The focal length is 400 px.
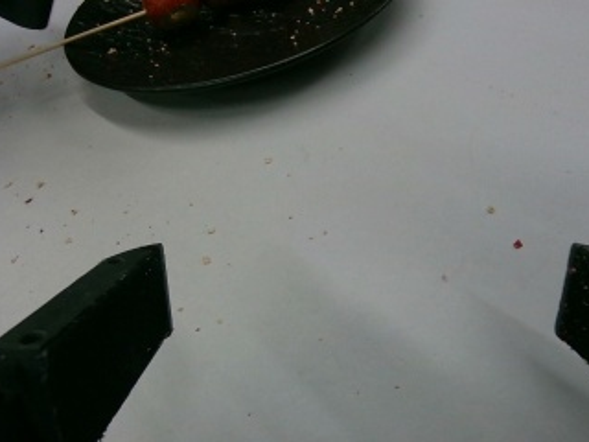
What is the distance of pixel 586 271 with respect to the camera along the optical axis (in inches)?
2.88

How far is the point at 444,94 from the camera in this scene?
0.561 ft

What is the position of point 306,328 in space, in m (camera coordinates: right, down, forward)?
(0.004, 0.033, 0.124)

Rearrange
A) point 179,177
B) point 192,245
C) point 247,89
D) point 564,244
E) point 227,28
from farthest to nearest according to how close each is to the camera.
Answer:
point 227,28, point 247,89, point 179,177, point 192,245, point 564,244

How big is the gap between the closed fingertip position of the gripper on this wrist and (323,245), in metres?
0.030

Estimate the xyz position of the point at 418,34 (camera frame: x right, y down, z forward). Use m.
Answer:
(0.064, -0.097, 0.202)

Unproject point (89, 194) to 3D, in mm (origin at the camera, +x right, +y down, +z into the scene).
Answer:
(-92, -12, 187)

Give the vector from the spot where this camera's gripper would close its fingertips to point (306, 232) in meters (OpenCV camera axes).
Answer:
(-0.013, -0.002, 0.035)

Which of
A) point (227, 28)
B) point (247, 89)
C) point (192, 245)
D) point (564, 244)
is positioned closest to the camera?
point (564, 244)

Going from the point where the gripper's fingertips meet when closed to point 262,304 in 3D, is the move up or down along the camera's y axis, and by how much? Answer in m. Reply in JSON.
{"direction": "down", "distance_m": 0.021}

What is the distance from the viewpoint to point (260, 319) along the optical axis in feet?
0.427

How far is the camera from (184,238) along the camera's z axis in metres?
0.158

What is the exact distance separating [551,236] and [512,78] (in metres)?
0.083

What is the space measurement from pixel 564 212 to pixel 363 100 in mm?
96

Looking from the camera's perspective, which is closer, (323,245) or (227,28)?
(323,245)

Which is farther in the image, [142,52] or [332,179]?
[142,52]

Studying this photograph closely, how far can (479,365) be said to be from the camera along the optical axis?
105 mm

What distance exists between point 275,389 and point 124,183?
119 millimetres

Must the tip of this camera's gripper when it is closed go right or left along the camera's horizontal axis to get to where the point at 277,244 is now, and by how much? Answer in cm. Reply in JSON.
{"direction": "left", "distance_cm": 2.4}

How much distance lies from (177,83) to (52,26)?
7.99 inches

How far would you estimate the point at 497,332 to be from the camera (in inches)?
4.29

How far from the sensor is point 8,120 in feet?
0.803

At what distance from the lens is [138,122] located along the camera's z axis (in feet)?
0.698

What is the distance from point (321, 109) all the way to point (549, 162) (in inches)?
3.84

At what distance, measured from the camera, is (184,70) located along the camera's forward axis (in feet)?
0.649

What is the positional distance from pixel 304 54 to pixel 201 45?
0.076 metres
